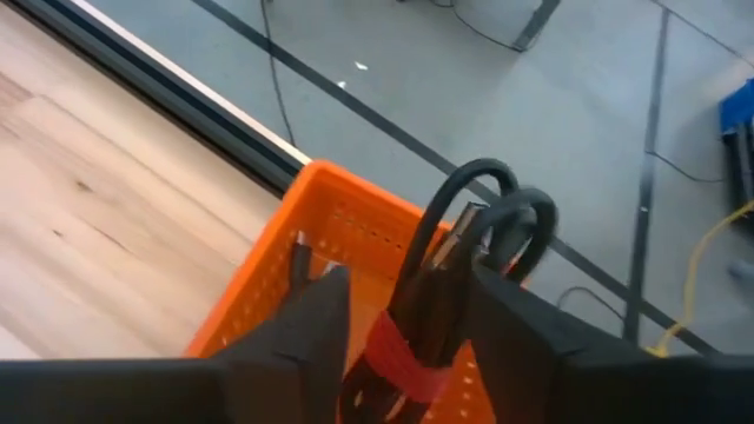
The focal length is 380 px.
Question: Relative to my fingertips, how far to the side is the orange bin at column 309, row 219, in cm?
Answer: 4.3 cm to the left, approximately.

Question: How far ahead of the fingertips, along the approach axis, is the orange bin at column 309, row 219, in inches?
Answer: Around 3.1 in forward.

